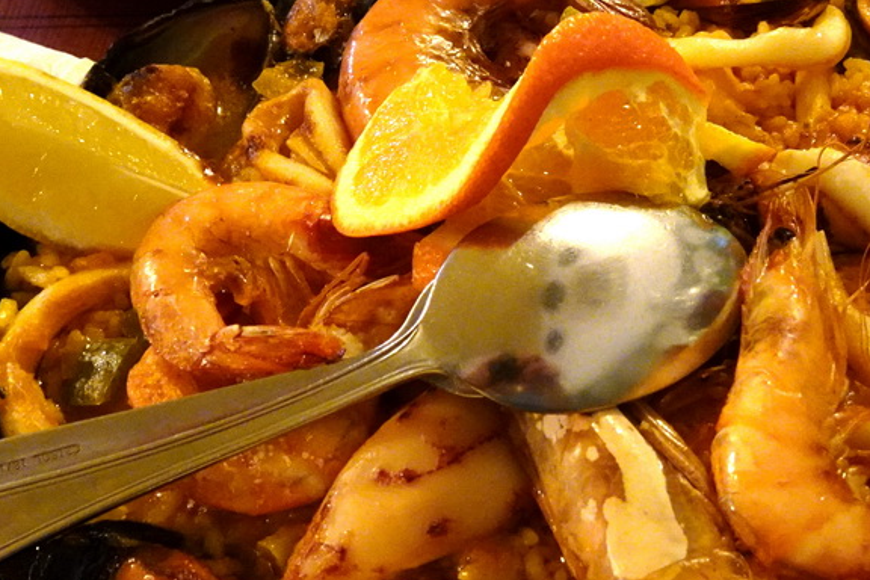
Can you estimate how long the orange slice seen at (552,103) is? 8.9 centimetres
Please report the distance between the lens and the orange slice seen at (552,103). 26.2 centimetres
